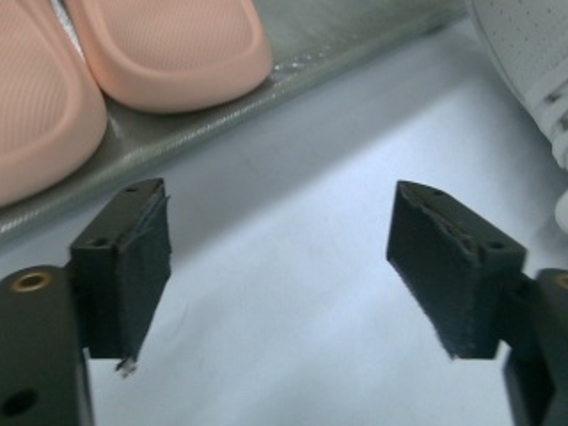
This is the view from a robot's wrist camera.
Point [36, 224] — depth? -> approximately 147 mm
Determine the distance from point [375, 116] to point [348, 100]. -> approximately 17 mm
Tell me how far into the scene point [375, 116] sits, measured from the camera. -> approximately 210 mm
